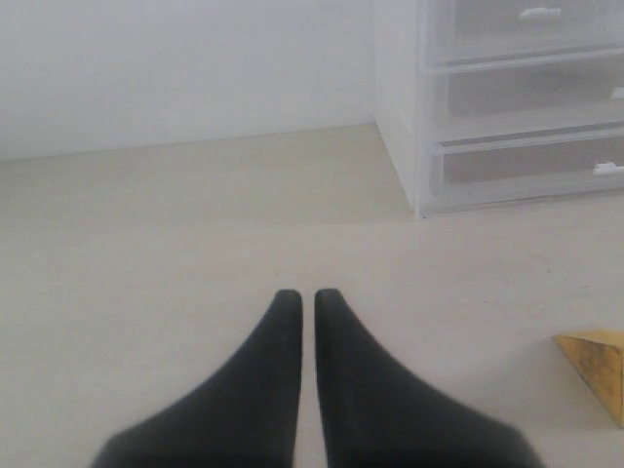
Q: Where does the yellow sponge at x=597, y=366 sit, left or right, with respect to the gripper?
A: right
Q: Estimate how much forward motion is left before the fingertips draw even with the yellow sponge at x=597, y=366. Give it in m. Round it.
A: about 0.14 m
